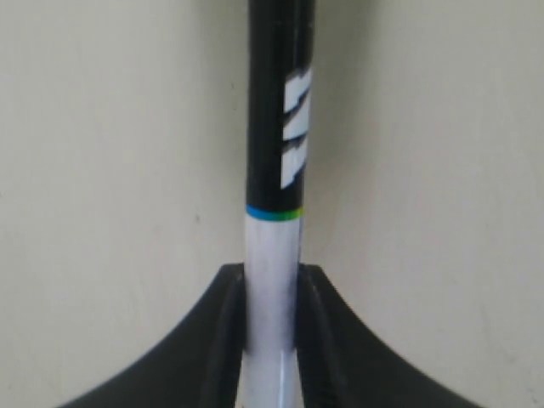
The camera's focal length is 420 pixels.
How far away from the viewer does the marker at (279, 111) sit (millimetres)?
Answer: 87 millimetres from the camera.
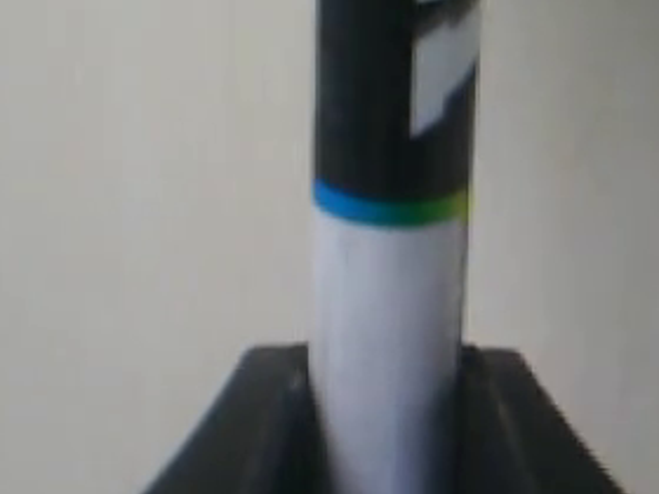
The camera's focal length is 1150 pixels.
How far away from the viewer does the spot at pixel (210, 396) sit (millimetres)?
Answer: 233 millimetres from the camera.
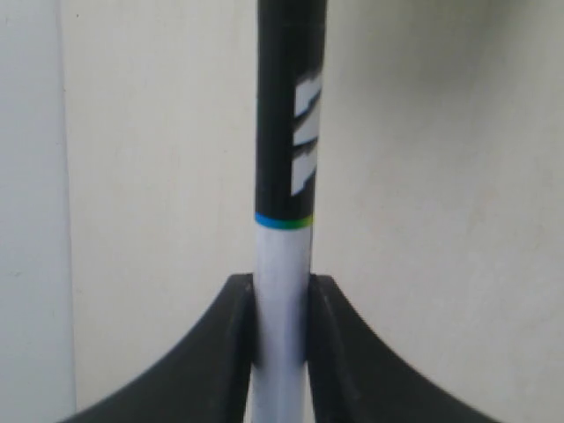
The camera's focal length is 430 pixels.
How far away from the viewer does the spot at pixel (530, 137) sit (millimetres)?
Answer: 127 millimetres from the camera.
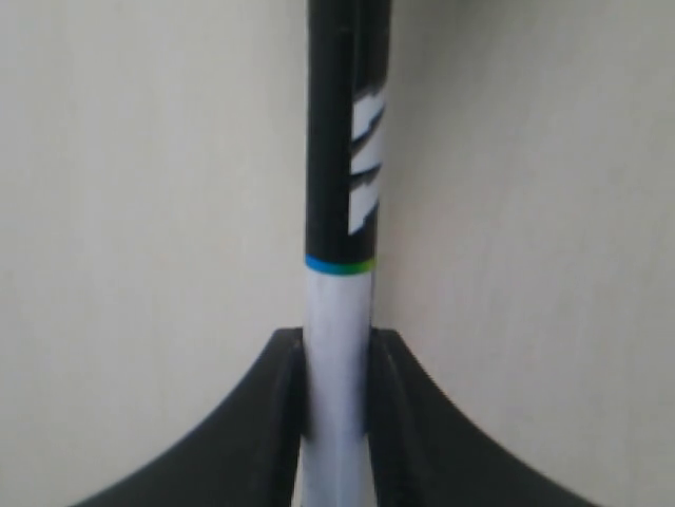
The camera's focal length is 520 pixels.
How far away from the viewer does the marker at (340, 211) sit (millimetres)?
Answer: 87 millimetres from the camera.
